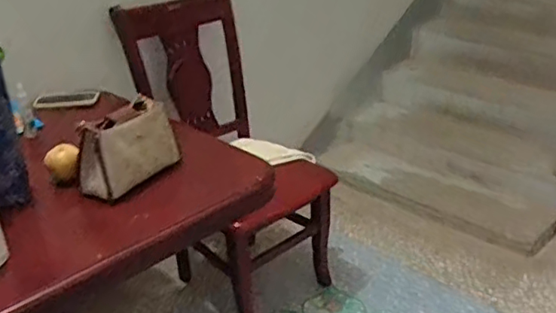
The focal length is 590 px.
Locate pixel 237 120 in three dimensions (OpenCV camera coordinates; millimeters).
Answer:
(-135, -120, 1972)

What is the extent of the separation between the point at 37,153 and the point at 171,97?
569 mm

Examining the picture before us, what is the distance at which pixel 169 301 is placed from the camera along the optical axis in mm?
1917

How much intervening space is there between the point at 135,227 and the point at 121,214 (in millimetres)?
38

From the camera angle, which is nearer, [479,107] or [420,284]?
[420,284]

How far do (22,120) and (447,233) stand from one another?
1540mm

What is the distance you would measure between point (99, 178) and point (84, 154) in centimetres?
6.7

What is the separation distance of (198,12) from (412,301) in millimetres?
1145

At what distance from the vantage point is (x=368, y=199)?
2430mm

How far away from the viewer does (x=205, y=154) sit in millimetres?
1267

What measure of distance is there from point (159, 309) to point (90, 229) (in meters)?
0.801

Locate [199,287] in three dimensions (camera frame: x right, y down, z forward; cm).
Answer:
(-26.6, 44.4, 199.3)

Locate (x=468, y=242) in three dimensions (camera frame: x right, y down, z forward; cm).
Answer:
(69.7, 31.5, 215.6)

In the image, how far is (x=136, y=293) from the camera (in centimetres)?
187.8

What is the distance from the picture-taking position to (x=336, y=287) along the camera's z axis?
1.989 meters

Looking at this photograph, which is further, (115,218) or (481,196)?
(481,196)

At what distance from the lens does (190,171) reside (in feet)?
4.077

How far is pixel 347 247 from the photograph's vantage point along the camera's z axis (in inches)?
84.98

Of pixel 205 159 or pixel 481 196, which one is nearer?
pixel 205 159

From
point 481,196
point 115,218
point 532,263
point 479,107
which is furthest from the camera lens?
point 479,107

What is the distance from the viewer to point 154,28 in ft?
5.623

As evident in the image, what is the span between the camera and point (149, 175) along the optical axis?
118.2 centimetres

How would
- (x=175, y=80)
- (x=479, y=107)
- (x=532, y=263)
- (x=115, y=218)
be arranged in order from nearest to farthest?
(x=115, y=218) < (x=175, y=80) < (x=532, y=263) < (x=479, y=107)
